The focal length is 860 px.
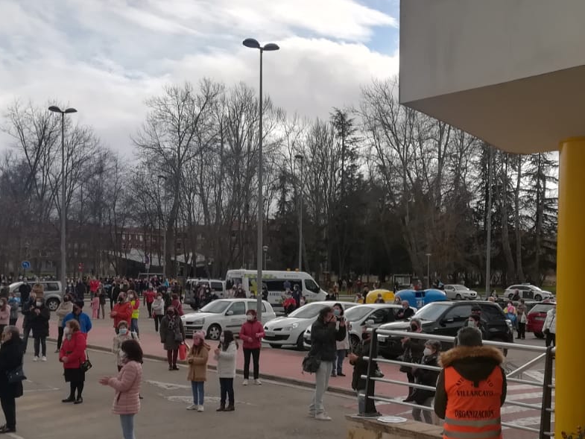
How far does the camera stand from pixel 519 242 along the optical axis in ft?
208

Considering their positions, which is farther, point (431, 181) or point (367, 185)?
point (367, 185)

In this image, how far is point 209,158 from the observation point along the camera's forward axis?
205 ft

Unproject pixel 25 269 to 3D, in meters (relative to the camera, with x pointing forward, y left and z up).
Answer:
(56.13, 16.89, -3.27)

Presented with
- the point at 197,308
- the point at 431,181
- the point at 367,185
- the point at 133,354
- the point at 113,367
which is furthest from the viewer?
the point at 367,185

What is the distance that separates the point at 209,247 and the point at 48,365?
42.9 meters

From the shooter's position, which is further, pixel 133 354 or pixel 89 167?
pixel 89 167

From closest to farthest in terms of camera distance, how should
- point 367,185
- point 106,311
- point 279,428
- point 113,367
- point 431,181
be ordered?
point 279,428, point 113,367, point 106,311, point 431,181, point 367,185

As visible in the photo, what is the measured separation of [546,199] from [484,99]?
59.4 meters

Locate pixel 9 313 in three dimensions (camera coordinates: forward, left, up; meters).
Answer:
(24.84, 7.96, -2.69)

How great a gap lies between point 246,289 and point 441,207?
23.5m

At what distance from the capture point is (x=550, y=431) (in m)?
6.46

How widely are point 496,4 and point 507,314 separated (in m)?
25.2

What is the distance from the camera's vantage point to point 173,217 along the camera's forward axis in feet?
219

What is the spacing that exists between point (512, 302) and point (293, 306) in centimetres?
1068

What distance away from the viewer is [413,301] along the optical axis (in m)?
34.6

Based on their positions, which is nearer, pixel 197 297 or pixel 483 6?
pixel 483 6

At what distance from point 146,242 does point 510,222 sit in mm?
33769

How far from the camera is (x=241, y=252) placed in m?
66.2

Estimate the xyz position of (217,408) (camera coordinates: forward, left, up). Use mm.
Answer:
(14906, 1297, -3295)

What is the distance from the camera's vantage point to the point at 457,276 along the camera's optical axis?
70.1 meters

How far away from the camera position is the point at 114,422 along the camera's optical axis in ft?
44.7

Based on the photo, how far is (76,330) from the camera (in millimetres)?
15116
